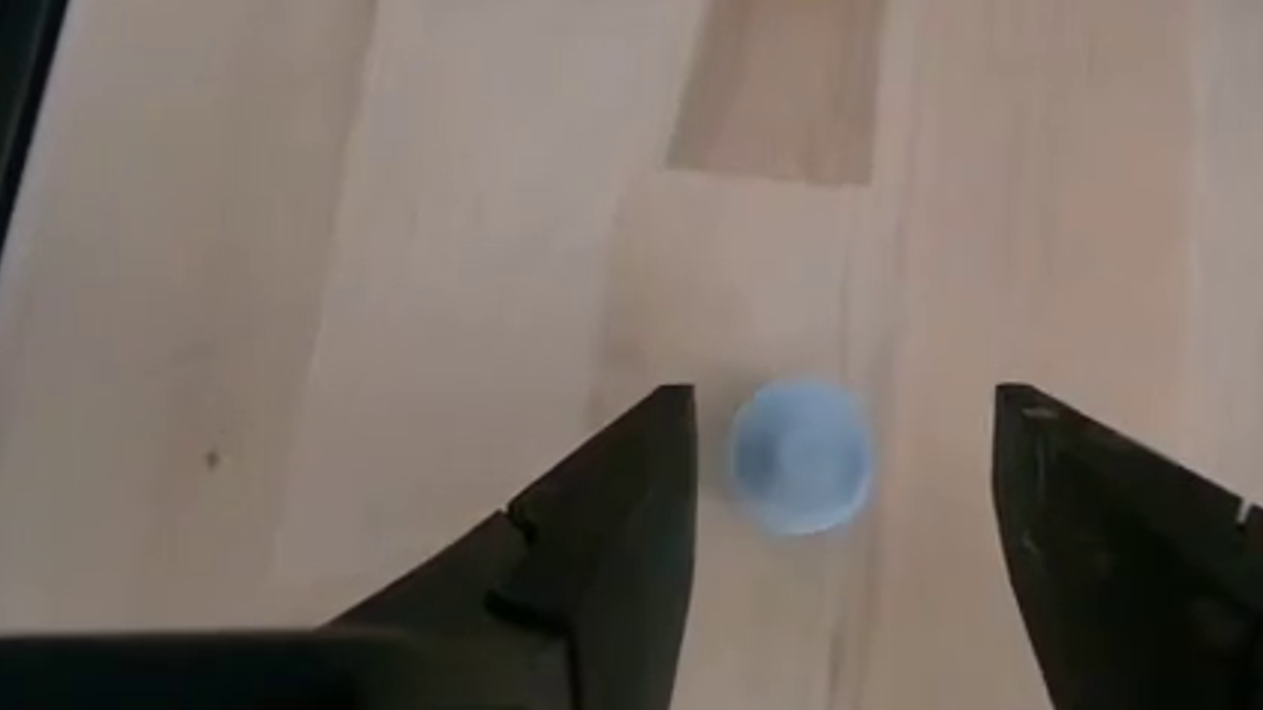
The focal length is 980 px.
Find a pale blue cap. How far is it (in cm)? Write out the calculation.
Location: (795, 458)
Edge pixels: (802, 380), (802, 534)
Size in the image = 534 − 380 = 154 px
Actual size ≈ 2.1 cm
Distance from the camera = focal length × actual size ÷ size in the image = 980 × 2.1 ÷ 154 = 13.4 cm
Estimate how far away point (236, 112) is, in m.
0.15
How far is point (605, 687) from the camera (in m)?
0.07
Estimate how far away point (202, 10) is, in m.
0.16
